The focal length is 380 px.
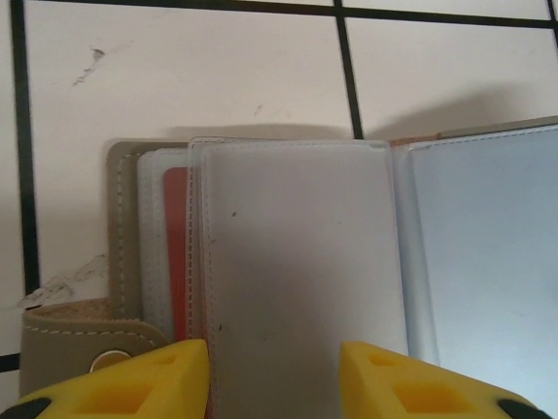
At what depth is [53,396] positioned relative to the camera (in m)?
0.064

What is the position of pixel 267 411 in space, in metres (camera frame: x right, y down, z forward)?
(-0.003, 0.050, 0.092)

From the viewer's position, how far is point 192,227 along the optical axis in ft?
0.317

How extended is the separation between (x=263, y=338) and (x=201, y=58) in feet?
0.277

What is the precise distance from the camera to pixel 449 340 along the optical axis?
11.5 centimetres

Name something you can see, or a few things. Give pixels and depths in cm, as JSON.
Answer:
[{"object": "red card", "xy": [177, 246], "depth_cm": 9.5}]

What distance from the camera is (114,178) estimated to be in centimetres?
10.3

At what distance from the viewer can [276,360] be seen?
0.095 metres

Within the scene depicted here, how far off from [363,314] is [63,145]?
0.308ft

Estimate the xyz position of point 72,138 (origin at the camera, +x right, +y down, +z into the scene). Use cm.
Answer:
(-5.7, -1.9, 10.4)

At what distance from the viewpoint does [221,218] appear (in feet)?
0.319

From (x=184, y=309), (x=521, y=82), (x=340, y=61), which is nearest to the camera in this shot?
(x=184, y=309)

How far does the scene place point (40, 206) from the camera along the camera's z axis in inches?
3.89

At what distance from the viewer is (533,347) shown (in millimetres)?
123

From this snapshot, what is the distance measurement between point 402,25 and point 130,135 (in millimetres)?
105

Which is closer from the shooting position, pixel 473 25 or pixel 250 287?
pixel 250 287

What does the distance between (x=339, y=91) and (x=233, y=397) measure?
9.9cm

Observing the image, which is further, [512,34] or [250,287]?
[512,34]
